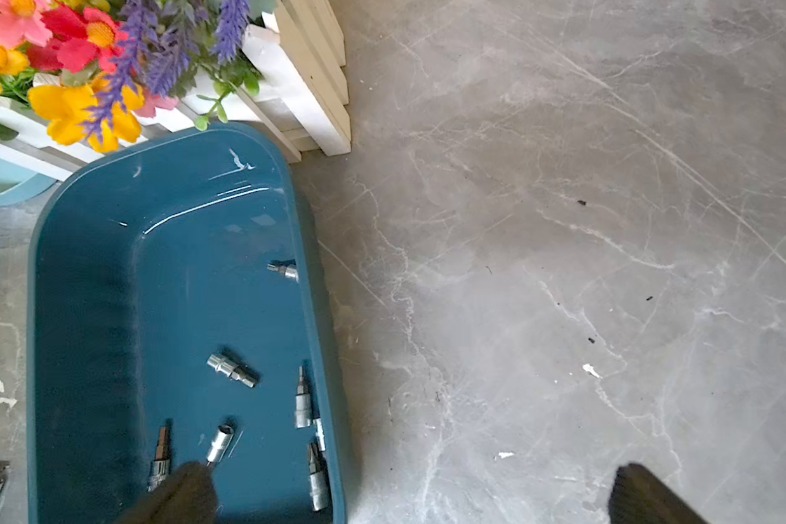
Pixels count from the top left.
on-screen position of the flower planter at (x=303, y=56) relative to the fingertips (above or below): above
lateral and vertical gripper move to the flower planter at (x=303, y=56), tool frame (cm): left by 5.7 and up by 6.8
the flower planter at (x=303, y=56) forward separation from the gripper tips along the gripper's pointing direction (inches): 7.3
